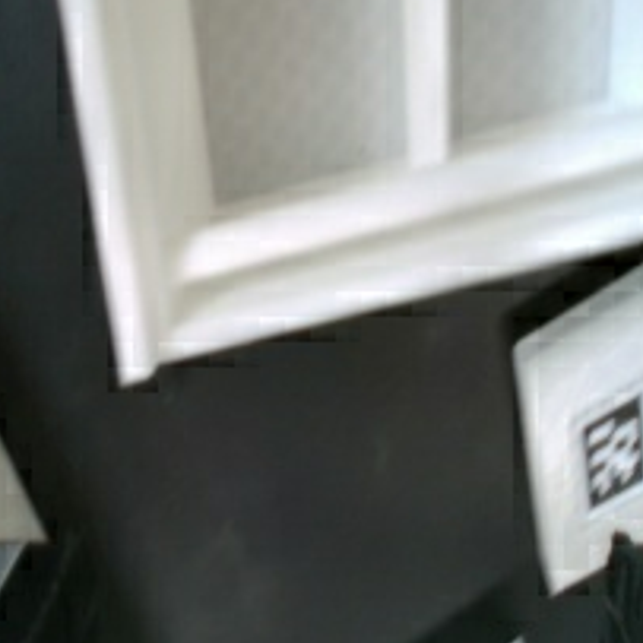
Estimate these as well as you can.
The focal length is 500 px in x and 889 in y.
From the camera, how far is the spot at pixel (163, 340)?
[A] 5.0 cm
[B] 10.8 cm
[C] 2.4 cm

B

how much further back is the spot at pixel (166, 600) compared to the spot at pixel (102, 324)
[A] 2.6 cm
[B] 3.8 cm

A

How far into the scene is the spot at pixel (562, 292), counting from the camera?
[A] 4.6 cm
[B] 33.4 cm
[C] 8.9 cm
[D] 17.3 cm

D

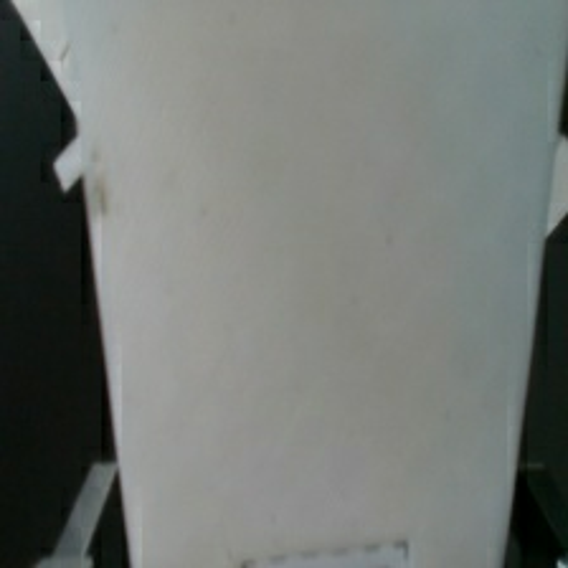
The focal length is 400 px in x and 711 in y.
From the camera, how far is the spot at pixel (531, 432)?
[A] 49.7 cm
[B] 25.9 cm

B

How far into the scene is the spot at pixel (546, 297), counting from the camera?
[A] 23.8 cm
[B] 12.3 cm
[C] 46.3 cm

A

